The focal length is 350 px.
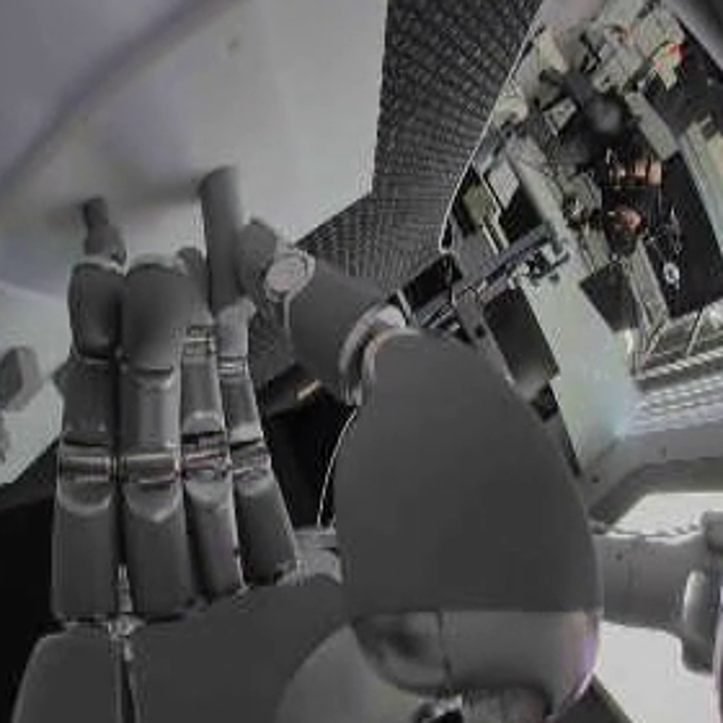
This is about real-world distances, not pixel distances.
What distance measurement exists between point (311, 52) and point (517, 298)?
1.31 meters

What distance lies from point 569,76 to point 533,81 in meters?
0.26

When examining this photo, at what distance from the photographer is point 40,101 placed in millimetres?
54

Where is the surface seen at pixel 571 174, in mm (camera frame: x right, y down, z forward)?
(1551, -1074, 2167)

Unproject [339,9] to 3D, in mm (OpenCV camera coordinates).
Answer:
(-4, -97, 96)

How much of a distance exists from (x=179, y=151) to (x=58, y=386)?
0.428 feet

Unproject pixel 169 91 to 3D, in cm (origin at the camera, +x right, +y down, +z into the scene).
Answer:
(-5.4, -6.5, 8.0)

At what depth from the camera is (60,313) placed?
0.12 metres

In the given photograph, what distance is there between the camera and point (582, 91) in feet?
5.94

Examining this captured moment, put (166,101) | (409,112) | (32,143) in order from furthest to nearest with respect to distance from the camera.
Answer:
(409,112) > (166,101) > (32,143)

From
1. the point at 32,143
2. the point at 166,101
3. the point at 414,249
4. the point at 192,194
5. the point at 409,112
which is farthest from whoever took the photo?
the point at 414,249

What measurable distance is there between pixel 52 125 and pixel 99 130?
14 mm

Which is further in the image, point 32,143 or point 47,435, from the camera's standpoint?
point 47,435

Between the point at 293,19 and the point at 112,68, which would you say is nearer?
the point at 112,68

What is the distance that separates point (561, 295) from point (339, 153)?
3.25 meters

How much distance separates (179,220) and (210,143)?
0.04m

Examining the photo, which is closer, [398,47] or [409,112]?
[398,47]

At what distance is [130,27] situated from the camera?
2.30 inches

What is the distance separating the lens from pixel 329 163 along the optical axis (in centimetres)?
17.5

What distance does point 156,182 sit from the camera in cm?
10.4

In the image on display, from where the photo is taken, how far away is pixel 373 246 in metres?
0.35

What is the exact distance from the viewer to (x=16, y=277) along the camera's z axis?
85 millimetres

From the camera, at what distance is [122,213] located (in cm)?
10.2
